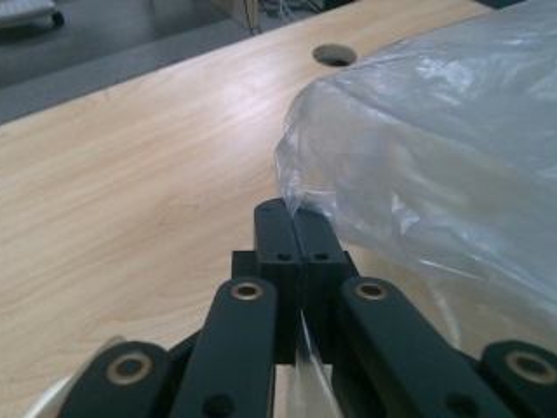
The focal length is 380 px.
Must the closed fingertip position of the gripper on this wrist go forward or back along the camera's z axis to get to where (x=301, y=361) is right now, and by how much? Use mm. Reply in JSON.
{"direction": "back", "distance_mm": 30}

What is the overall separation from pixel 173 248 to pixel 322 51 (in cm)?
29.5

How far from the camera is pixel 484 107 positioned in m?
0.19

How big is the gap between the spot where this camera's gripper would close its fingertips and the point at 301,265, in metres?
0.03

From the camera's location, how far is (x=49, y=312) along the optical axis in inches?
8.81

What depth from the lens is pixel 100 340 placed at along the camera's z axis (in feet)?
0.71

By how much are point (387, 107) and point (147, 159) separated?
20.9 centimetres

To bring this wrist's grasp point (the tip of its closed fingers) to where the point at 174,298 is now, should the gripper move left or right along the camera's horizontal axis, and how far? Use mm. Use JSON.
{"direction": "left", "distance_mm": 66}

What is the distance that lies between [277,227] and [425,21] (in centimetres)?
48.8

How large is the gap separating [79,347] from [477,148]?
23.6cm

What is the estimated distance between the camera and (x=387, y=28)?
46.8 centimetres

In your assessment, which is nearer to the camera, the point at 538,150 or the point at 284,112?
the point at 538,150

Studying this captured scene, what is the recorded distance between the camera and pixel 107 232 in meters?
0.26

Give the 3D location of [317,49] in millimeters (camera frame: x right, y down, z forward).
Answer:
(43, -180, 432)

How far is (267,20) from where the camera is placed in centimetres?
160.8

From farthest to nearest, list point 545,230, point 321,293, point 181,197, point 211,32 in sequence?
point 211,32 → point 181,197 → point 545,230 → point 321,293

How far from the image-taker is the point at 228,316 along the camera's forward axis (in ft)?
0.21

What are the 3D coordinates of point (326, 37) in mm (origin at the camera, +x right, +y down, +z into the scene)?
(55, -201, 449)

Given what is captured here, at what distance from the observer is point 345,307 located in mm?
72

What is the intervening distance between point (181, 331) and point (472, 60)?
215mm

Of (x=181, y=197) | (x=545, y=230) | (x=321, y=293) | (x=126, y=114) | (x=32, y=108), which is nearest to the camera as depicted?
(x=321, y=293)

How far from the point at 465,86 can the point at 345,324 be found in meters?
0.16

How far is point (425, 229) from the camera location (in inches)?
6.13

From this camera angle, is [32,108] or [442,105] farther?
[32,108]

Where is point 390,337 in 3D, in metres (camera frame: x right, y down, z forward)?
(0.018, 0.020, 0.062)

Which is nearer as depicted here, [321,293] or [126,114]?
[321,293]

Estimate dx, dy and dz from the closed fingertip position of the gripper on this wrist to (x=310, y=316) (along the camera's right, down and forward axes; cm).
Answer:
(0.7, 1.6, -3.1)
